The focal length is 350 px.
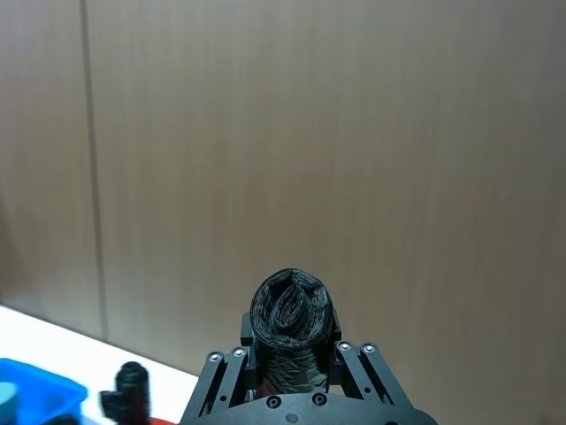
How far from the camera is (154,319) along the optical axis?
0.637 m

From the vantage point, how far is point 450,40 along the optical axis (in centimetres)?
38.3

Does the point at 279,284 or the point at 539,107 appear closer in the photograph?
the point at 279,284

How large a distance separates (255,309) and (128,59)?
55.3 centimetres

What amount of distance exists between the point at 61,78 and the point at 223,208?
1.279 ft

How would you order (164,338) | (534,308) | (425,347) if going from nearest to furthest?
(534,308) → (425,347) → (164,338)

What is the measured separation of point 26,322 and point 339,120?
78.2 centimetres

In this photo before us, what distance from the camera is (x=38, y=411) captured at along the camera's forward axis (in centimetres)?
50.6

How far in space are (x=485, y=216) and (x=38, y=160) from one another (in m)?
0.769

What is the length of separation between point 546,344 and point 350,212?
0.274 m

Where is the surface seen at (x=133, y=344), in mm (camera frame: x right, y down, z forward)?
(-288, 256, 671)

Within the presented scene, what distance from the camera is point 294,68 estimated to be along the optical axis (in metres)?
0.455

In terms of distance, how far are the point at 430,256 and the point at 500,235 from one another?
0.264ft

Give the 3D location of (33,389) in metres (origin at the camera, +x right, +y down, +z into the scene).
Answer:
(-0.363, 0.257, 0.505)

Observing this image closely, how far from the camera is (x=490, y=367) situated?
0.430 m

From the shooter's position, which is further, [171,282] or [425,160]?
[171,282]

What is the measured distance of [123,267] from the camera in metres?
0.643

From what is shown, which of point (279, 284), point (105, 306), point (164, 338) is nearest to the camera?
point (279, 284)

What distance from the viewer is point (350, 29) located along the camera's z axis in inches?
16.54

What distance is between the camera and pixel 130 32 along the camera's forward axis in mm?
542

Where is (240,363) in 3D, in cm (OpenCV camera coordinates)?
(-1.6, 5.8, 13.4)

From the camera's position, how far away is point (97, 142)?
2.004 feet
